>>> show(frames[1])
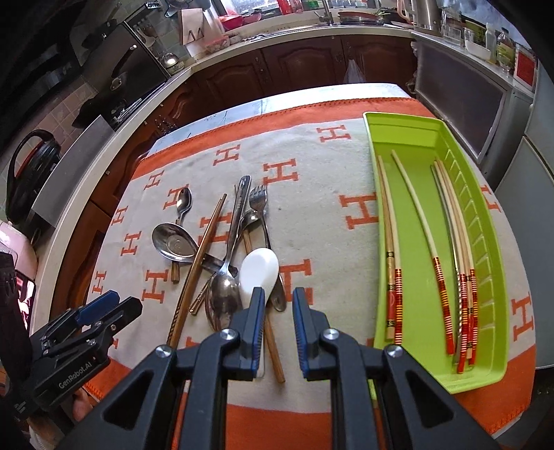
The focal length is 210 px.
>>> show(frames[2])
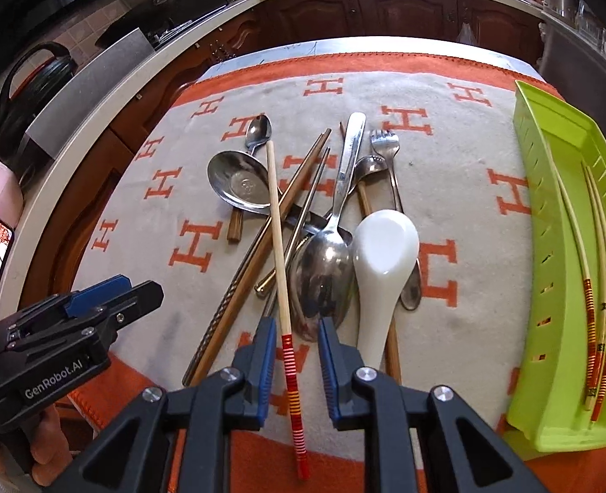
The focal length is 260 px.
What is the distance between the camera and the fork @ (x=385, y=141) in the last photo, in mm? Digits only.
175
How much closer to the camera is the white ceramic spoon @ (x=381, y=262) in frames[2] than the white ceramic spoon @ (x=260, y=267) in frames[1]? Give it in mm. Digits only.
56
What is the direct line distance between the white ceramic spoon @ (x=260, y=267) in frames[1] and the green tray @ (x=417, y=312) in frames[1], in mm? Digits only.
145
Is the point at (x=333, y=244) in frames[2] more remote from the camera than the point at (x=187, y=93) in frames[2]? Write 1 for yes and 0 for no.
0
